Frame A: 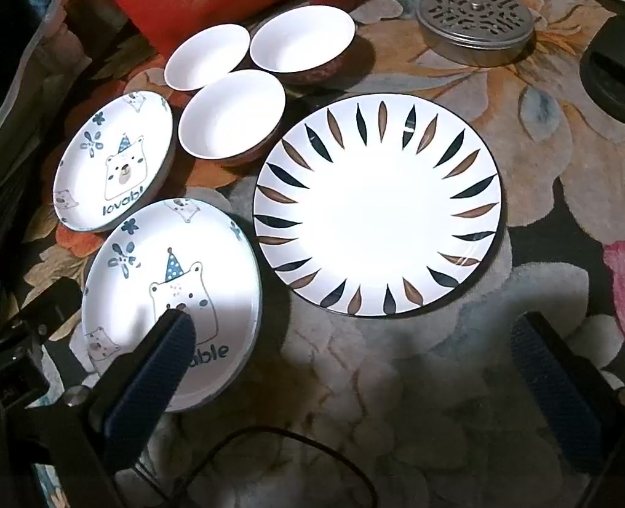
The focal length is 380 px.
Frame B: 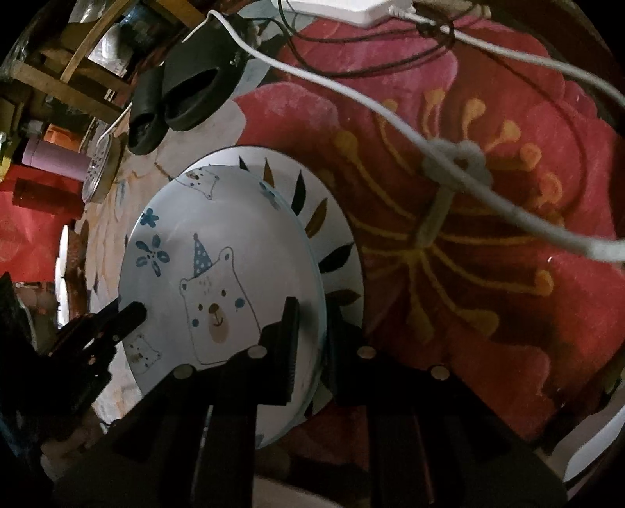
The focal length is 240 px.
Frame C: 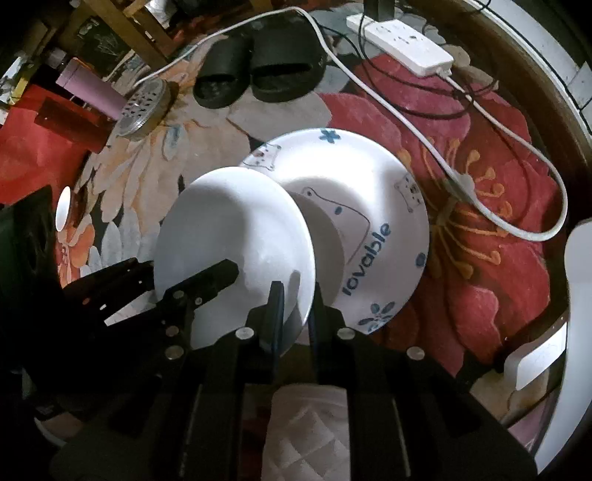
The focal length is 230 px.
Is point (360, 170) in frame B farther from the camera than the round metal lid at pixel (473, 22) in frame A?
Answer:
No.
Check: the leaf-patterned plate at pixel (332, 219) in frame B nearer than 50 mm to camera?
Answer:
No.
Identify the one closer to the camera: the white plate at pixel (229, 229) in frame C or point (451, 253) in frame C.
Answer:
white plate at pixel (229, 229) in frame C
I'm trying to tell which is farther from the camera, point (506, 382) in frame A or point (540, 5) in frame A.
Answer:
point (540, 5) in frame A
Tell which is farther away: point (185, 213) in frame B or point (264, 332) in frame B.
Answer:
point (185, 213) in frame B
